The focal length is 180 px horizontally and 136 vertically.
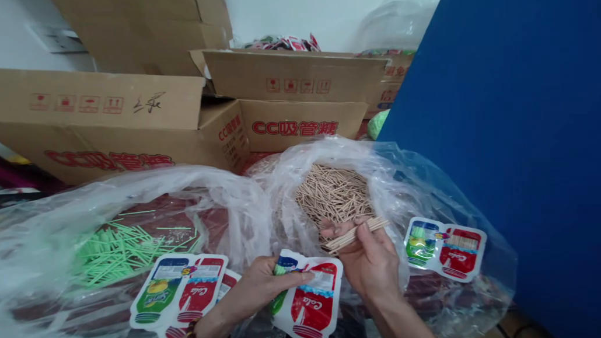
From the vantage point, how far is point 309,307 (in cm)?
22.1

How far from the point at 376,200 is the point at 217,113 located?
18.12 inches

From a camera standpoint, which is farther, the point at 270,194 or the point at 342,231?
the point at 270,194

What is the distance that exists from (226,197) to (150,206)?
0.272 meters

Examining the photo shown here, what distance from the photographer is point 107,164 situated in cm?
43.9

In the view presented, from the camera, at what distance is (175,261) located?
330 mm

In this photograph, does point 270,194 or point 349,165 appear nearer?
point 270,194

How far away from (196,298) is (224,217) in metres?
0.208

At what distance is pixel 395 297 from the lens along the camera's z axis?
19.6cm

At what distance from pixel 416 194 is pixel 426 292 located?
246 millimetres

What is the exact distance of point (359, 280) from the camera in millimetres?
217

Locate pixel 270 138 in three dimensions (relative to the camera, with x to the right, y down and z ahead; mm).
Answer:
(-113, -152, 704)

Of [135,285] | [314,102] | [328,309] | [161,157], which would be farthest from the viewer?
[314,102]

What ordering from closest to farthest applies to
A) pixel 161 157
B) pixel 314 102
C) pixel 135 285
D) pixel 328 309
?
pixel 328 309
pixel 135 285
pixel 161 157
pixel 314 102

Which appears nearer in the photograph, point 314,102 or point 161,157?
point 161,157

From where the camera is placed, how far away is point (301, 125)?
0.663 meters

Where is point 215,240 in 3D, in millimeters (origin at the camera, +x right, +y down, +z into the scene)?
(-194, 214, 392)

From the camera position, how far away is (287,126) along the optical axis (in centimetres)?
66.2

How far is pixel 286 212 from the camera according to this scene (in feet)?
1.196

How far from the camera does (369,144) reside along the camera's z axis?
449 millimetres

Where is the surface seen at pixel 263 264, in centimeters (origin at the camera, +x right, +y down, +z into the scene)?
(-5.1, 17.3, 23.3)

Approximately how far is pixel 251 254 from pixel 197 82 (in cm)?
46.7

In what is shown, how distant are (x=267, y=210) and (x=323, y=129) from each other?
0.454 meters
